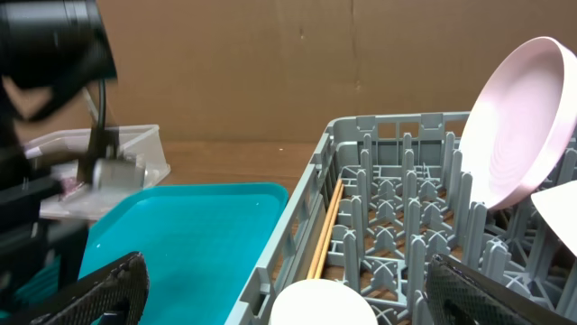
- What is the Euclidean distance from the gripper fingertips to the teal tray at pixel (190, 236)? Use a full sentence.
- The straight-line distance between the gripper tips and the teal tray at pixel (190, 236) is 35.9 cm.
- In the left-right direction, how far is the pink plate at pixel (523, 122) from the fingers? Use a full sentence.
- Measured sideways from the fingers, the position of the pink plate at pixel (523, 122) is 24.5 cm right.
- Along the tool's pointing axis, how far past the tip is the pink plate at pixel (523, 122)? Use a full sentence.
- The forward distance from the fingertips along the approach axis to the pink plate at pixel (523, 122) is 22.1 cm.
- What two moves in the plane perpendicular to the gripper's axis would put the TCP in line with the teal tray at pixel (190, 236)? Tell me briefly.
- Shift 13.8 cm left and 20.0 cm down.
